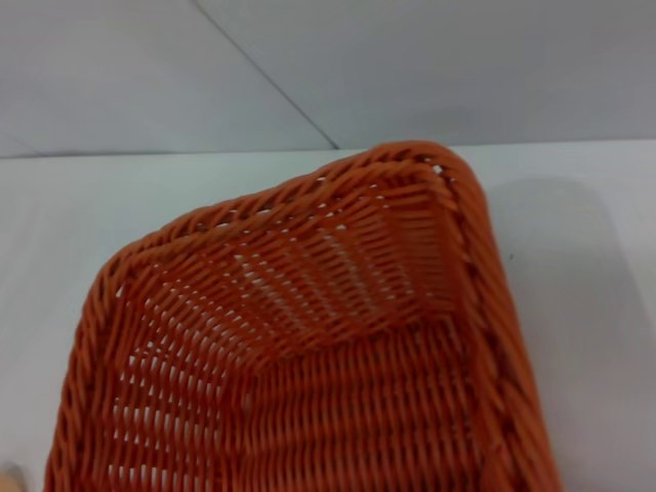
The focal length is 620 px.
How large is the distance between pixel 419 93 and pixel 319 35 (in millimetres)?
61

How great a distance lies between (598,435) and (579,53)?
163 mm

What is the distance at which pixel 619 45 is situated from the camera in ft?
0.842

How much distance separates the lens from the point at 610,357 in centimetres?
27.9

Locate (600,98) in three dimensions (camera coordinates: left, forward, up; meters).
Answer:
(-0.124, 0.292, 0.069)

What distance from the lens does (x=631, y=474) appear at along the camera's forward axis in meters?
0.253

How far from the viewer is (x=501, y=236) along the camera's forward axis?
1.094 ft

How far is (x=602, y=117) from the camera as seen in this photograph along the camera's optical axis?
305 millimetres

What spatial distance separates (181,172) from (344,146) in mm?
166

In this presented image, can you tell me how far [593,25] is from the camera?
250 mm

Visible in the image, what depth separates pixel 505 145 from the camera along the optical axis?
35.7 cm

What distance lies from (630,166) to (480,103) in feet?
0.267

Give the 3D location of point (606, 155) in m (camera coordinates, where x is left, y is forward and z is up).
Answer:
(-0.140, 0.324, 0.048)

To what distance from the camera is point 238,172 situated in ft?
1.524

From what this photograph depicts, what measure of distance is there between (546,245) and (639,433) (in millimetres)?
100

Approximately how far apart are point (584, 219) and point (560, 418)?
10.1 cm

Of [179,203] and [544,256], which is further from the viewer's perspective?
[179,203]

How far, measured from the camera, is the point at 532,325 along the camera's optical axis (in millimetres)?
304

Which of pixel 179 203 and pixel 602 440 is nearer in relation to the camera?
pixel 602 440

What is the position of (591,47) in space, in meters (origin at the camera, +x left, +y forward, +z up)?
(-0.107, 0.262, 0.084)

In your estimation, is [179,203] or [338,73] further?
[179,203]
